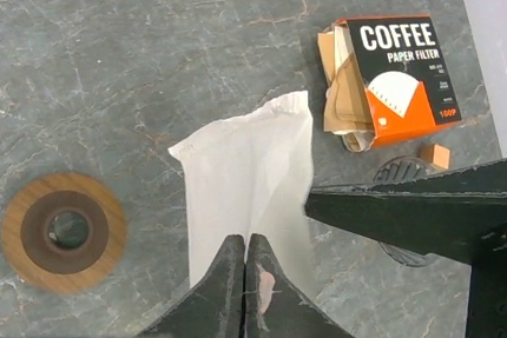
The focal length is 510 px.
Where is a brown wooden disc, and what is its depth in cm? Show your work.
Location: (58, 265)
Endpoints: (1, 233), (125, 233)
Apparent size = 125 - 1 = 124 px
Real size ≈ 9.8 cm
Distance from the camera = focal length × real size / apparent size = 510 × 9.8 / 124 = 40.3 cm
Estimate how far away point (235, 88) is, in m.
0.529
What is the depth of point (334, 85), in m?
0.549
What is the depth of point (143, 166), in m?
0.474
